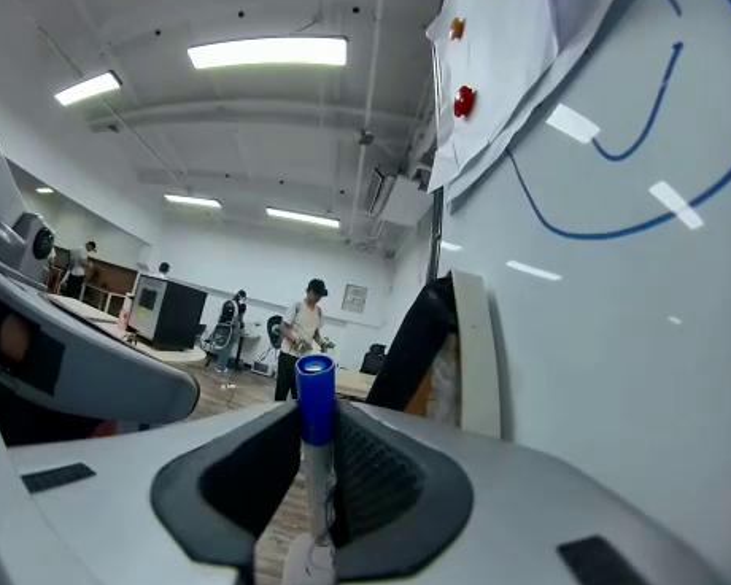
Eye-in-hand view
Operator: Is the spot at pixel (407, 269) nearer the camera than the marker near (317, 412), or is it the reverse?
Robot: The nearer one is the marker near (317, 412).
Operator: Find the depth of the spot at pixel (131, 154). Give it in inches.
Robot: That's 105.2 inches.
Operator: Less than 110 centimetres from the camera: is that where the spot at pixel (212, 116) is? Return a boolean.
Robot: False
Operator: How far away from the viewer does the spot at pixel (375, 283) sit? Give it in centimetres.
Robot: Estimated at 481.5 centimetres.
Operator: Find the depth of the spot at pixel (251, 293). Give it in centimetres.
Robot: About 433.0 centimetres.
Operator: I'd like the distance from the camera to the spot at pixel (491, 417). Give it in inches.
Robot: Roughly 3.4 inches.
